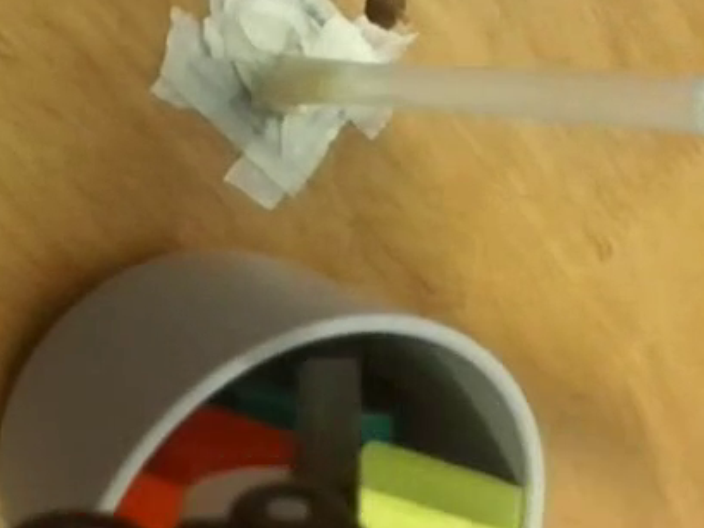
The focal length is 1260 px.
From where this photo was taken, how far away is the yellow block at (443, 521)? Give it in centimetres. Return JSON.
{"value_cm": 21}

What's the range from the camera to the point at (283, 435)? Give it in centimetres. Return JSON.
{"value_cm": 20}

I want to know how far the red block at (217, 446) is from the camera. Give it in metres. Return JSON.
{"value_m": 0.19}

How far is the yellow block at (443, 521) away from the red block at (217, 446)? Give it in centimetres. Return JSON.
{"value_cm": 4}

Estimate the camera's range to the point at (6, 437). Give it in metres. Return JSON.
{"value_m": 0.22}

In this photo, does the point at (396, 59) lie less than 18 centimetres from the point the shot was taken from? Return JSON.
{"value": false}

